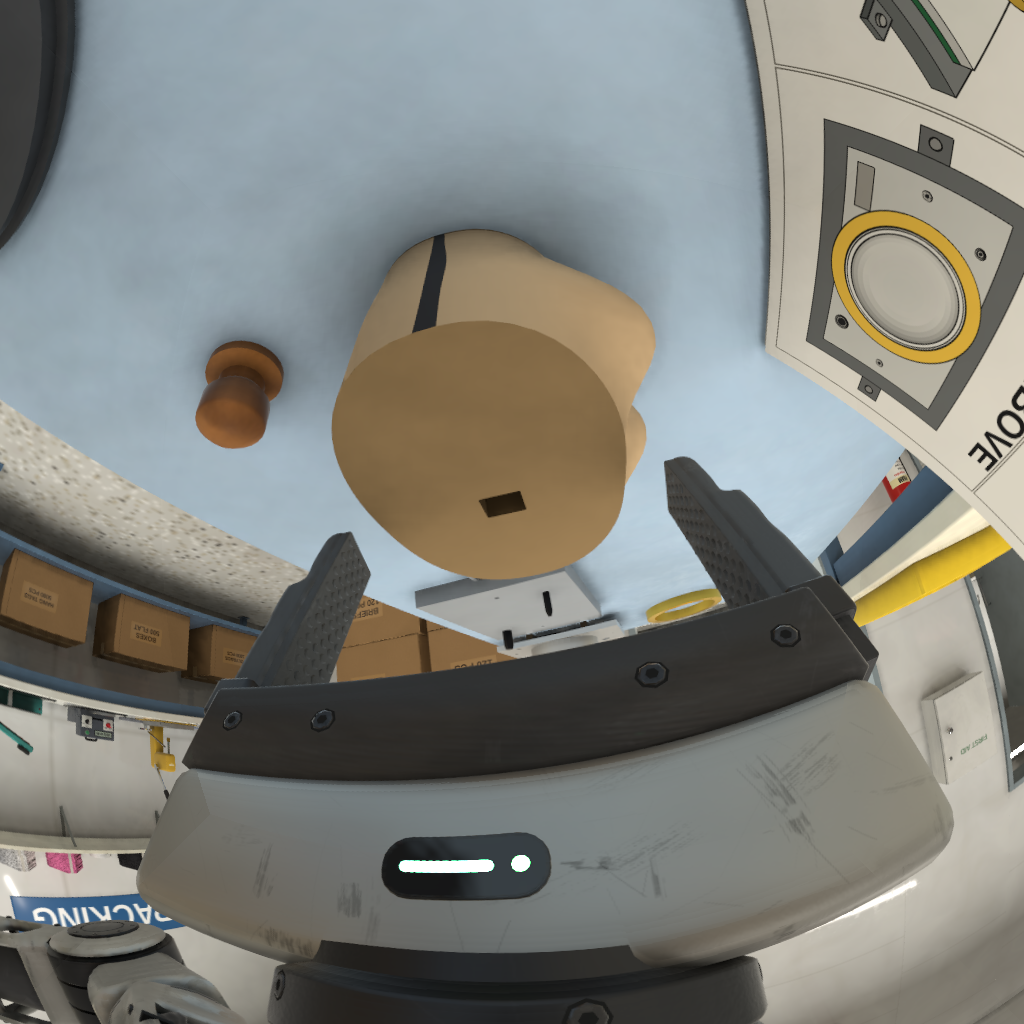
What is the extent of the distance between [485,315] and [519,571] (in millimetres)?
154

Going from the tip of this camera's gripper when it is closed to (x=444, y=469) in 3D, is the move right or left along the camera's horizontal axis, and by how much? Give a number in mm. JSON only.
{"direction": "left", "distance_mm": 19}

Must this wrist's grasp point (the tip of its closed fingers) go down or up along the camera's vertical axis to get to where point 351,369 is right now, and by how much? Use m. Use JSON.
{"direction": "up", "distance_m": 0.037}

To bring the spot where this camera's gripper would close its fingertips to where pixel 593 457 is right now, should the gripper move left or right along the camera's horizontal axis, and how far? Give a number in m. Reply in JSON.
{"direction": "right", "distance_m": 0.028}

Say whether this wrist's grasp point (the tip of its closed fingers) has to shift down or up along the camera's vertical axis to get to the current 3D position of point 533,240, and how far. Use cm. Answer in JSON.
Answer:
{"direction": "up", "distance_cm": 10.9}

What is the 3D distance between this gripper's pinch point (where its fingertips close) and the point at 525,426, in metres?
0.04

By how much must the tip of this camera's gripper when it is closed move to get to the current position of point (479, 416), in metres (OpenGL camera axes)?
(-0.007, 0.028, 0.037)

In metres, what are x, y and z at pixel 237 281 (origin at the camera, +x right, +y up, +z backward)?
(-0.111, 0.093, -0.140)

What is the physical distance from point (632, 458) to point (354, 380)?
12.4 centimetres

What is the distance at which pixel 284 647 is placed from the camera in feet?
0.33

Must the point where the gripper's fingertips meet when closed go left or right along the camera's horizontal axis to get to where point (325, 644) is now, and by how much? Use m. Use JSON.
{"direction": "left", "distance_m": 0.052}

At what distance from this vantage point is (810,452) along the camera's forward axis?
33.5 centimetres

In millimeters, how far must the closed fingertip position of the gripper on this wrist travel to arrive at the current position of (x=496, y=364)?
65

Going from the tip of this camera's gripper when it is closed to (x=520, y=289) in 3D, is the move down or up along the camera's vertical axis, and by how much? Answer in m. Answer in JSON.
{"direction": "up", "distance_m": 0.060}

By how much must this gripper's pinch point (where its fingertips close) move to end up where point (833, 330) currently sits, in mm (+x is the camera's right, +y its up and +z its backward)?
(150, 87, -4)

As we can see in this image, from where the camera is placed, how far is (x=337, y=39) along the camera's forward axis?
0.07 metres

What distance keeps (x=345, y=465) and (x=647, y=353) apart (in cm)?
10.2

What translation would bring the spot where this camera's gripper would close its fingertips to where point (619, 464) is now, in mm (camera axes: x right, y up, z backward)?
(38, 19, 5)

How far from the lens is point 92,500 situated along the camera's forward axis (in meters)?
1.27

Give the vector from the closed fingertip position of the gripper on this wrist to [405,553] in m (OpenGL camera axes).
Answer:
(-0.094, -0.034, -0.240)
